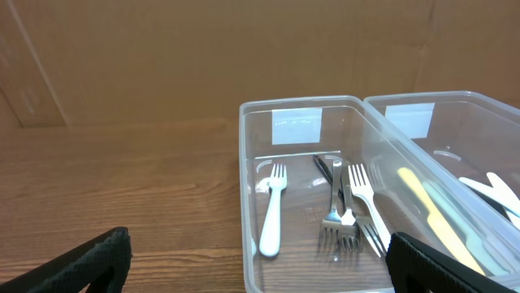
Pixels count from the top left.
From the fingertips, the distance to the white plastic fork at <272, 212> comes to 9.3 inches.
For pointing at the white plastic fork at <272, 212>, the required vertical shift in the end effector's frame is down.
